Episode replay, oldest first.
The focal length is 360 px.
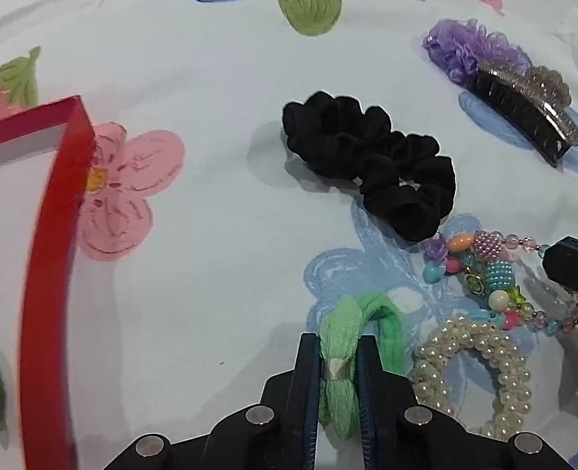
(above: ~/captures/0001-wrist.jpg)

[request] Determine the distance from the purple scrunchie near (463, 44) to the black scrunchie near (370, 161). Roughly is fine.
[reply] My estimate is 17 cm.
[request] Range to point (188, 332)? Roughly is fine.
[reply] It's about 13 cm away.
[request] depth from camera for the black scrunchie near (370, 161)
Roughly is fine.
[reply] Looks like 15 cm.
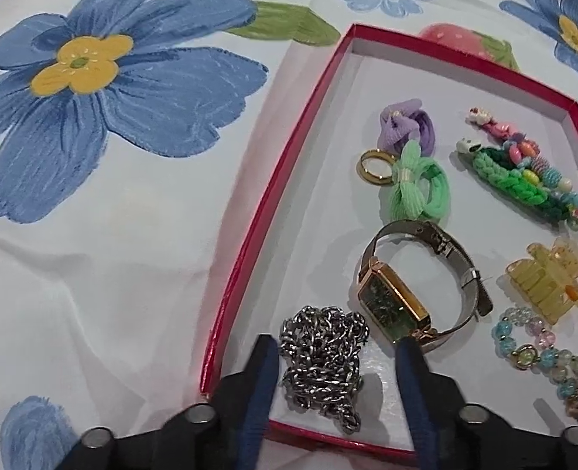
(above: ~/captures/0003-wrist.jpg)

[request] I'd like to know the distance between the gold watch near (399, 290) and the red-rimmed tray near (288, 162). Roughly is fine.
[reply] Straight line: 8 cm.
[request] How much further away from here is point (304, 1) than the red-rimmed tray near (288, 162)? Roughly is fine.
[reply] By about 12 cm.
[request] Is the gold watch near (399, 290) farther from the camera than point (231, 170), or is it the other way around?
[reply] Point (231, 170) is farther.
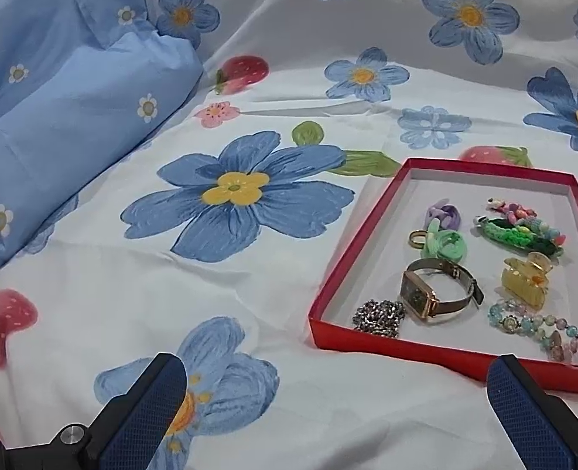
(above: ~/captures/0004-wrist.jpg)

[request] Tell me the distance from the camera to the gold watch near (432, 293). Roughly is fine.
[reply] 23 cm, roughly.
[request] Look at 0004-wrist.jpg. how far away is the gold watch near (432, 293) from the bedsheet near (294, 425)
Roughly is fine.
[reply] It comes to 14 cm.
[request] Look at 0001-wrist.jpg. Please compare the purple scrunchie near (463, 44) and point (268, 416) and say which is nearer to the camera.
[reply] Point (268, 416) is in front.
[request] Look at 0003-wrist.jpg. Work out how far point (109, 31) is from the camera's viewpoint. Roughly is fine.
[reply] That's 24 cm.
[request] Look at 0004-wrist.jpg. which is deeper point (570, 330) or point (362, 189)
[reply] I'd go with point (362, 189).
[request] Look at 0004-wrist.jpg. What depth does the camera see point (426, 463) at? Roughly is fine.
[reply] 13 cm from the camera.
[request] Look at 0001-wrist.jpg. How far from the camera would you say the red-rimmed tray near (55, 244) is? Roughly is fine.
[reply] Close to 12 cm.
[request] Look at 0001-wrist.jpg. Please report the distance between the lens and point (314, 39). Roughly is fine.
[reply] Approximately 22 cm.
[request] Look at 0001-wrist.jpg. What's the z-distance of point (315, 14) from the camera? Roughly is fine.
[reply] Roughly 23 cm.
